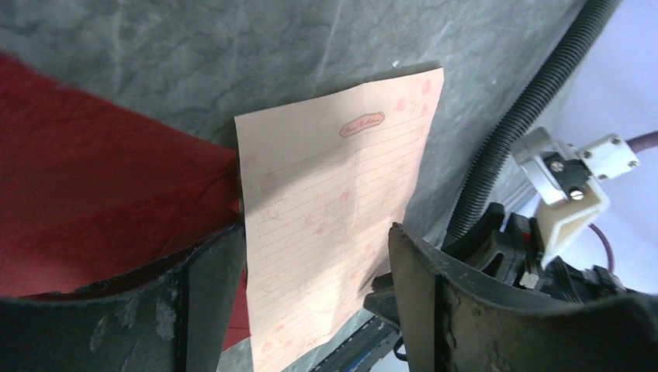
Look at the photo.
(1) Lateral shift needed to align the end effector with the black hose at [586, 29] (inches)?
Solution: right by 9.1
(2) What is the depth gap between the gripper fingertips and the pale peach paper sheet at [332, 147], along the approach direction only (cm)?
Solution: 4.2
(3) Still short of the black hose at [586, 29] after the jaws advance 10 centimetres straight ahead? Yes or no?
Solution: Yes.
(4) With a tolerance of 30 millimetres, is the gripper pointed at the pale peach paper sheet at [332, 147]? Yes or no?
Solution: Yes.
